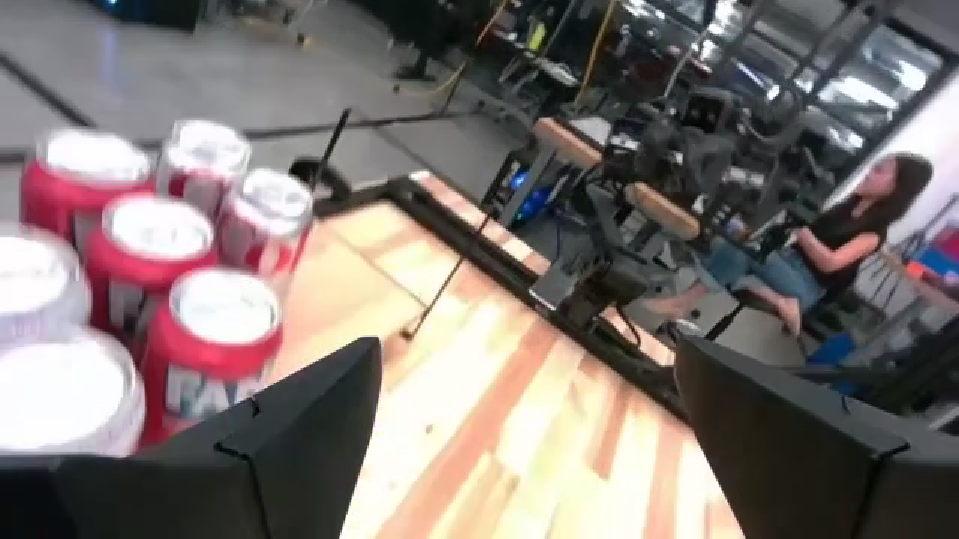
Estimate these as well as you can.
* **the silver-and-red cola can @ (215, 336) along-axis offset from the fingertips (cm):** 12.1
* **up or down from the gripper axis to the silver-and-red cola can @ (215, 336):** down
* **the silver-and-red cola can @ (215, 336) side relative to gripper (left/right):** left
